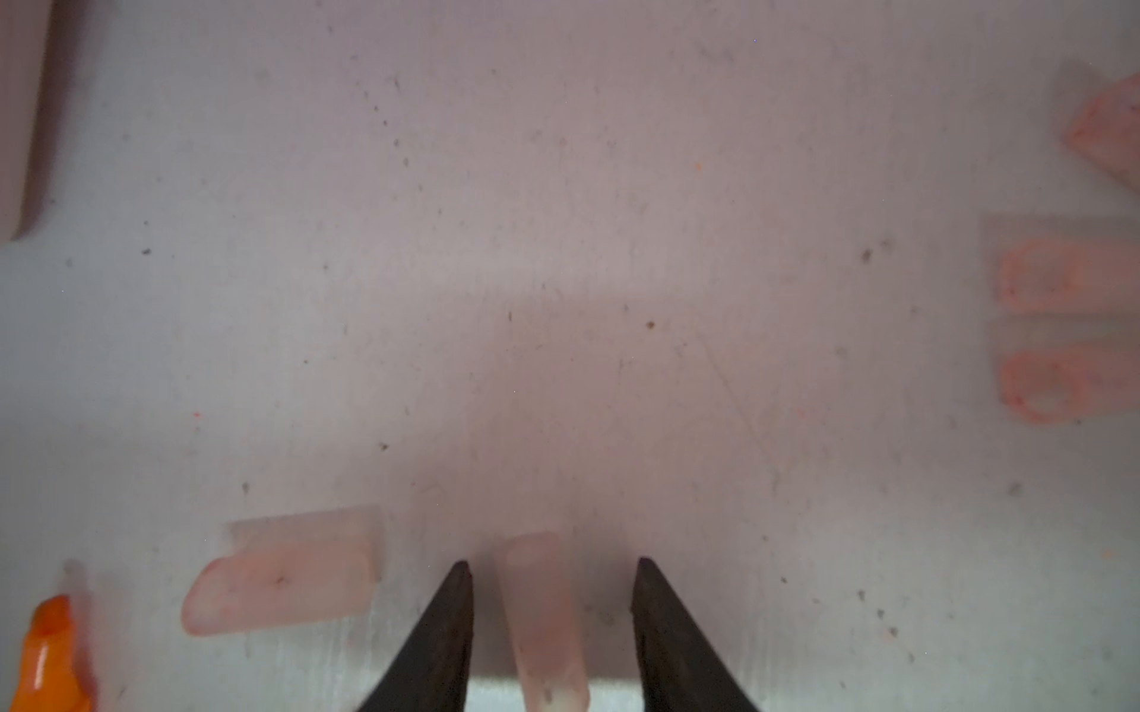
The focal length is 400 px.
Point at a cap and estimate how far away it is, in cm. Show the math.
Pixel: (542, 616)
Opposite edges: (509, 632), (578, 618)
Apparent size = sqrt((578 - 509)**2 + (632 - 618)**2) = 70 px
True size ~ 1.7 cm
Distance from the camera = focal length * true size / apparent size = 400 * 1.7 / 70 = 9.7 cm
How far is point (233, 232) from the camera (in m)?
0.096
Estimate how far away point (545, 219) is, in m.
0.095
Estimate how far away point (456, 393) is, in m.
0.097
